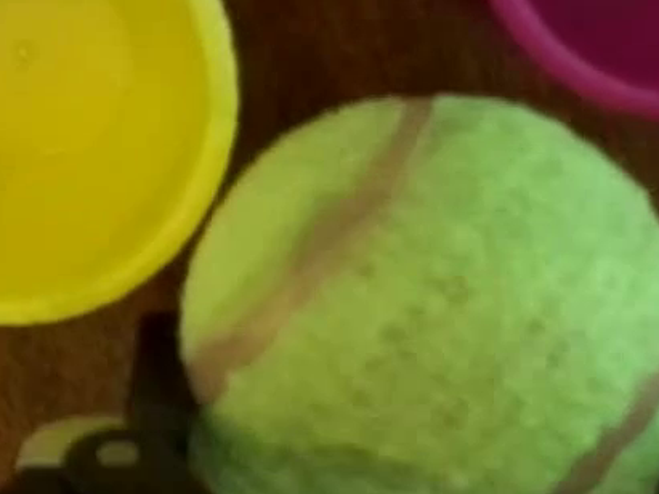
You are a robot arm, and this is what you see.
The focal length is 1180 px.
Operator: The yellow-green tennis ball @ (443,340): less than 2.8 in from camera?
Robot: No.
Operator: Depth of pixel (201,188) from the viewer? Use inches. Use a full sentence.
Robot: The estimated depth of pixel (201,188) from the camera is 5.7 in.
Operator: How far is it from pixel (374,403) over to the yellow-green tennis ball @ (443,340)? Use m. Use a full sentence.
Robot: Taking depth into account, pixel (374,403) and the yellow-green tennis ball @ (443,340) are 0.010 m apart.
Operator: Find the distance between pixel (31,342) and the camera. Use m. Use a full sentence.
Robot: Measured from the camera, pixel (31,342) is 0.186 m away.
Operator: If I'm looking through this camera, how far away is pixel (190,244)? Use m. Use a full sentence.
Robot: The distance from the camera to pixel (190,244) is 0.180 m.
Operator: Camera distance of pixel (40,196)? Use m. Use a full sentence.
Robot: From the viewpoint of this photo, pixel (40,196) is 0.166 m away.
